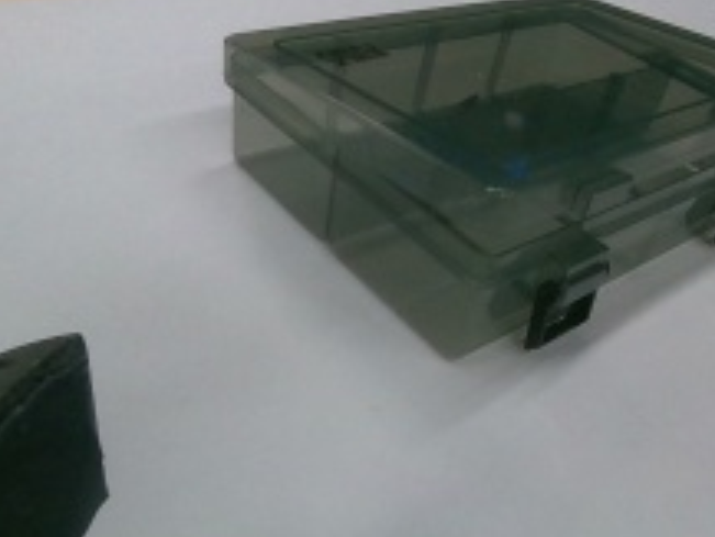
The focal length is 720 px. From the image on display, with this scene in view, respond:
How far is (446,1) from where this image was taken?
0.464m

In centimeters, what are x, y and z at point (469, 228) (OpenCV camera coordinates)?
(3.0, -1.0, 18.8)

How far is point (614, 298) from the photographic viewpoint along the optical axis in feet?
0.817

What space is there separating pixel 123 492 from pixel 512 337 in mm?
124

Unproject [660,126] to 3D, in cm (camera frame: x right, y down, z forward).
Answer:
(9.5, -4.4, 22.3)

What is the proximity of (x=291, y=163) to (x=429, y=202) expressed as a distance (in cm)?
6.6

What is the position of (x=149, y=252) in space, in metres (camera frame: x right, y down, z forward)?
(-0.067, -0.005, 0.233)

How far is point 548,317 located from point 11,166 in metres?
0.192

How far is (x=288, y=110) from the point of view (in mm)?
234

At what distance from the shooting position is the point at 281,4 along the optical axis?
0.415 metres

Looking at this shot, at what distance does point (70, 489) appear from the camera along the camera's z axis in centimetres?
7.9

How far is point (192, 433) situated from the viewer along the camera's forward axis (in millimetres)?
181

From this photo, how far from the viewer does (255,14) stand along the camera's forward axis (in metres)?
0.397

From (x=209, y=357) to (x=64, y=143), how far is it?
122 millimetres

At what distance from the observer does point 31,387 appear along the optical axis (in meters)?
0.076

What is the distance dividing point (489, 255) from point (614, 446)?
66 mm

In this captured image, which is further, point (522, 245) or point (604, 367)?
point (604, 367)

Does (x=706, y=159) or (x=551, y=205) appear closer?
(x=551, y=205)

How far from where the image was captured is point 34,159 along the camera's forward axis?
0.863ft

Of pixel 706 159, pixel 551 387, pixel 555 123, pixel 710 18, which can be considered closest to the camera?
pixel 551 387

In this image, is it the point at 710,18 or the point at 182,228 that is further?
the point at 710,18

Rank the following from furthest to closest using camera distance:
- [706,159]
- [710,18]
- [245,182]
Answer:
[710,18]
[245,182]
[706,159]

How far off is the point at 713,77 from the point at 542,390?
0.600 feet
